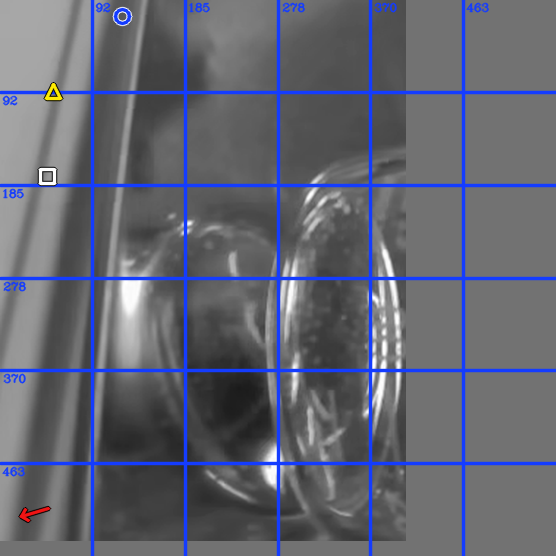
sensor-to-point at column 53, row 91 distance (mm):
115
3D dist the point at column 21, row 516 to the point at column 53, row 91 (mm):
53
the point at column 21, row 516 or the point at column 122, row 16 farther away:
point at column 122, row 16
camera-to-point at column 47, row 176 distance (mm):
111
